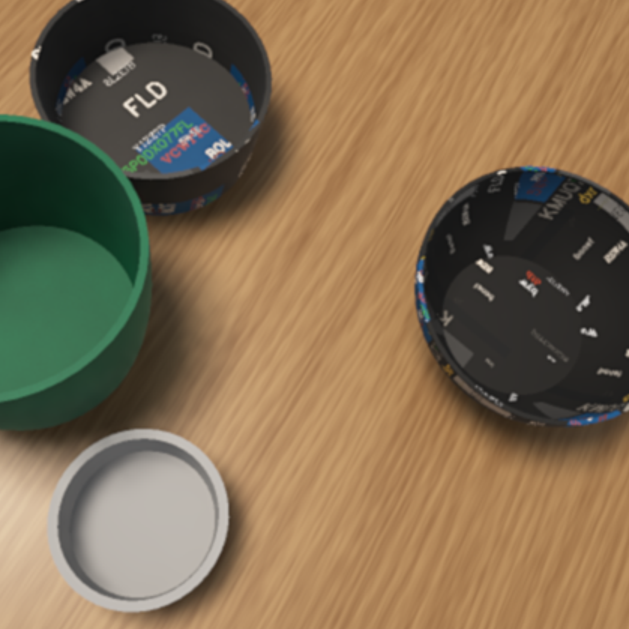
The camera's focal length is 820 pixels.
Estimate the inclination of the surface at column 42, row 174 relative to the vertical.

4 deg

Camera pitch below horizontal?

70 deg

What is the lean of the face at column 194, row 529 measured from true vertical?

90 deg

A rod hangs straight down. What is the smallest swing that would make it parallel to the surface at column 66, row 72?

8 deg

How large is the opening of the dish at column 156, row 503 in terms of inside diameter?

5.8 centimetres

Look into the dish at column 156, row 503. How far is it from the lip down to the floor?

2.2 centimetres

